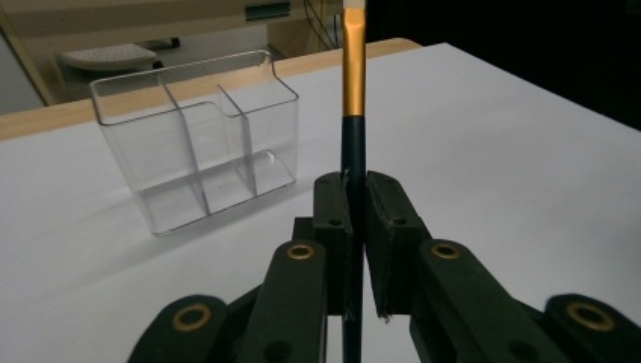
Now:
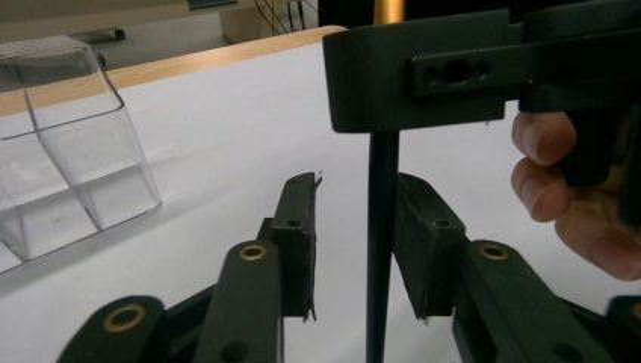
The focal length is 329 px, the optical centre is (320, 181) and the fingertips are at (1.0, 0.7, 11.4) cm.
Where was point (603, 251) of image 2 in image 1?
out of view
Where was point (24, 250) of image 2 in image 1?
[206, 206]
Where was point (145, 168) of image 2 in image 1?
[293, 148]
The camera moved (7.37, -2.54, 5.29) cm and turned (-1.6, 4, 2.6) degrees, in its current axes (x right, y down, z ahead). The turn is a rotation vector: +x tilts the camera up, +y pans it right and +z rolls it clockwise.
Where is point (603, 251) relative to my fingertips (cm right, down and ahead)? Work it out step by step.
Match in image 1: out of view, so can't triangulate
Depth by eye ~ 11.1 cm
Right of the camera ~ 9.7 cm
Down from the camera ~ 2.4 cm
From the fingertips = (right, down, depth) - fingertips = (9.7, 2.4, 11.1) - (1.0, 0.7, 11.4) = (8.7, 1.7, -0.3) cm
Between the fingers? no
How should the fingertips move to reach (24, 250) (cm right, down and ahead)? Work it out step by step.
Match in image 1: (206, 206)
Lens distortion: small
Without the rotation = (206, 206) rotated by (1.6, -4, -2.6) degrees = (181, 203)
Parallax in x = 181 - 24 = 157 px
Pixels from centre = 181 - 320 = -139 px
Depth = (focal length * move right - pixels from centre * move ahead) / parallax = (329 * 7.37 - (-139) * 5.29) / 157 = (2424.73 - (-735.31)) / 157 = 3160.04 / 157 = 20.1 cm
Right of the camera ~ -18.3 cm
Down from the camera ~ 4.2 cm
From the fingertips = (right, down, depth) - fingertips = (-18.3, 4.2, 20.1) - (1.0, 0.7, 11.4) = (-19.3, 3.5, 8.7) cm
Between the fingers? no
